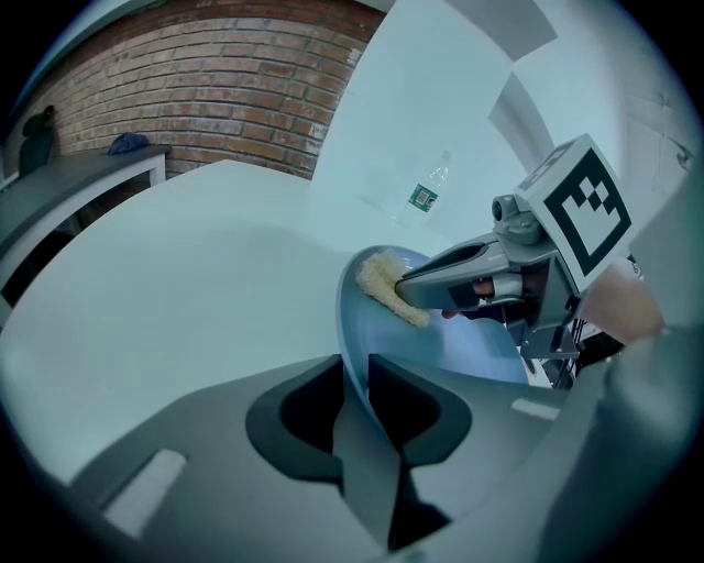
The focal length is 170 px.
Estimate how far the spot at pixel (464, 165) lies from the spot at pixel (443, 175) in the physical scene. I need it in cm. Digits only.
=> 16.7
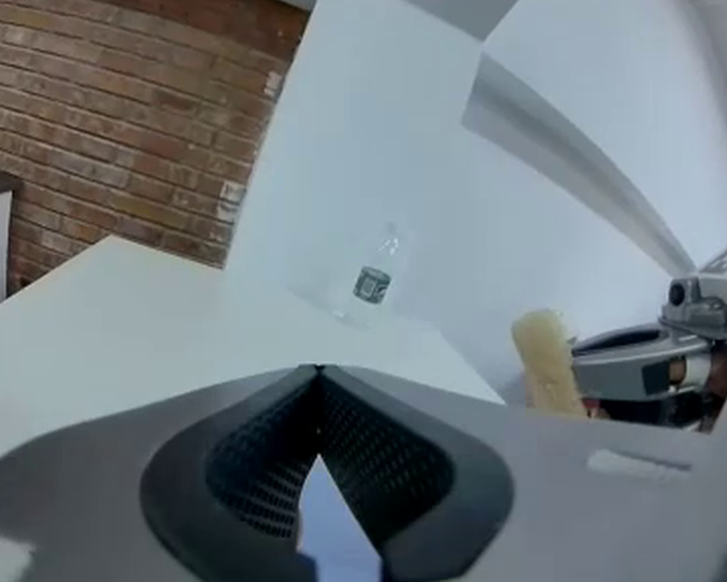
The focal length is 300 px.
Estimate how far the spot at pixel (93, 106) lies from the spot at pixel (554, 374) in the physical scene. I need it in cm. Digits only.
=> 96.2
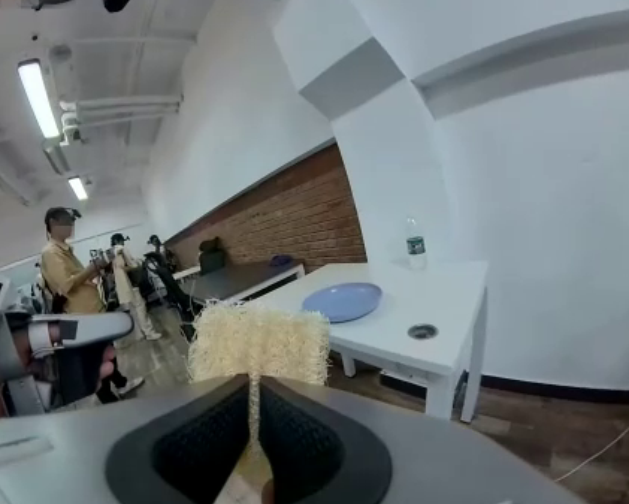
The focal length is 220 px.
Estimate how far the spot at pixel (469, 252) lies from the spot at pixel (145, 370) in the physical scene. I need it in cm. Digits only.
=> 262.1
